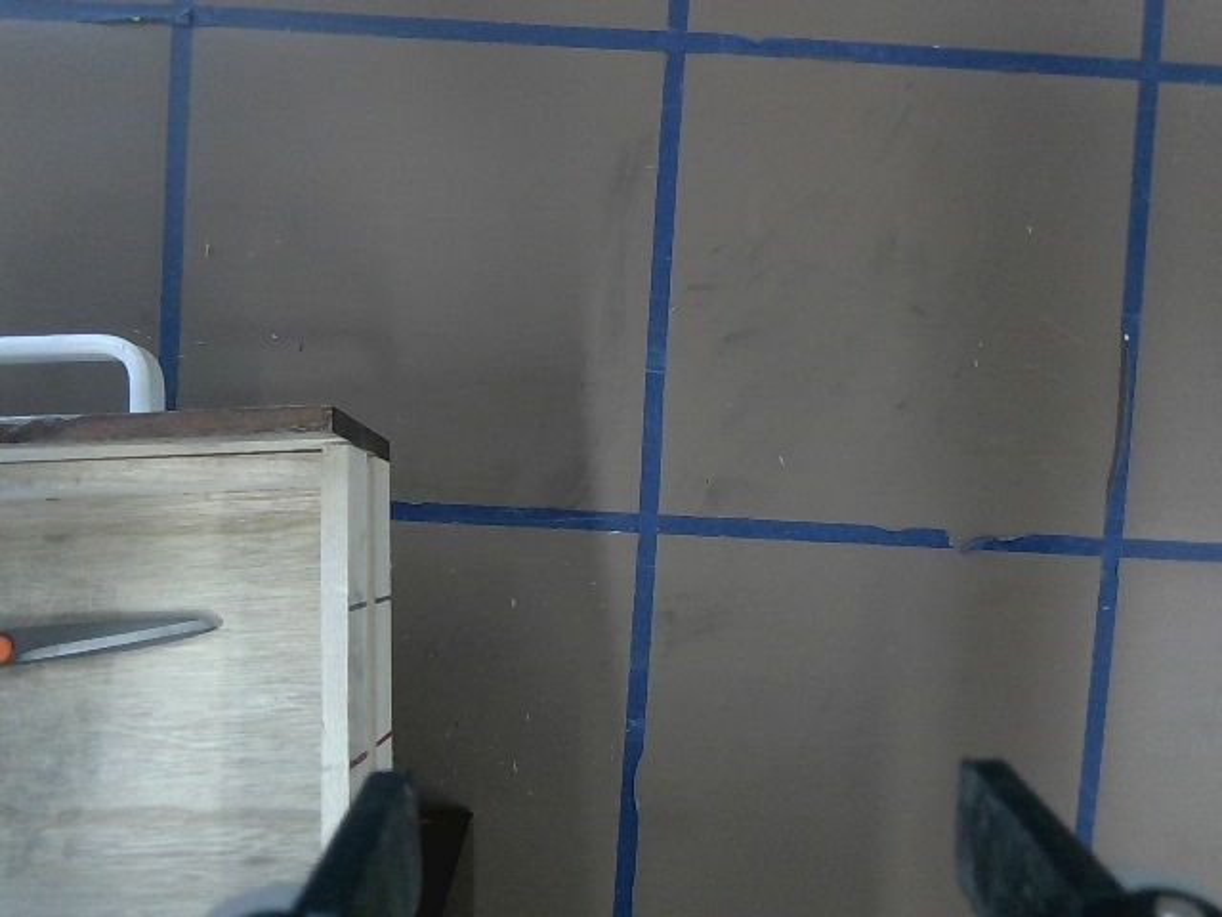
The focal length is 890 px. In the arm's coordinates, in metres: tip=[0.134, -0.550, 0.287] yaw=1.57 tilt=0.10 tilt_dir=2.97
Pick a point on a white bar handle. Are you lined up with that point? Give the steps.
White bar handle: at (27, 348)
Spot straight below the gripper: (634, 574)
Offset right in the picture: about -0.220 m
Offset up in the picture: about 0.102 m
Picture right, in the arm's axes = (cos(yaw), sin(yaw)) = (cos(1.57), sin(1.57)) = (0.001, 1.000)
Picture up, in the arm's axes = (-sin(yaw), cos(yaw)) = (-1.000, 0.001)
Move = offset right * picture right + offset up * picture up = -0.220 * (0.001, 1.000) + 0.102 * (-1.000, 0.001) = (-0.102, -0.220) m
New position = tip + move = (0.134, -0.550) + (-0.102, -0.220) = (0.032, -0.770) m
Length of the move = sqrt((-0.102)^2 + (-0.220)^2) = 0.242 m
Lined up (within 0.02 m)? 0.242 >= 0.02, so no
